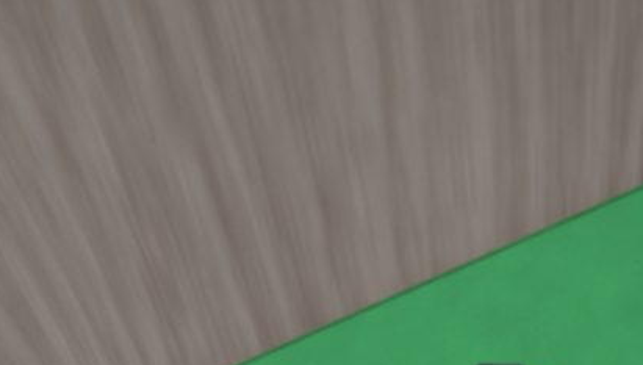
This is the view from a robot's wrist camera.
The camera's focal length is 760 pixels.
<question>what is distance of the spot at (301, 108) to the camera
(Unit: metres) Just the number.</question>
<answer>0.146</answer>
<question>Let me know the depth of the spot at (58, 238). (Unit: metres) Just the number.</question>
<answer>0.155</answer>
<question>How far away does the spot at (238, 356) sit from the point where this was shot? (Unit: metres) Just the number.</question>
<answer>0.179</answer>
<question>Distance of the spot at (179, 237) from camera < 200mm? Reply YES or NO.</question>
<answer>YES</answer>
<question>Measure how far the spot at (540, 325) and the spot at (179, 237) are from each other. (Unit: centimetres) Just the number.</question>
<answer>8.5</answer>
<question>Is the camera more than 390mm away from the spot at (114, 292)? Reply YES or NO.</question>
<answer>NO</answer>
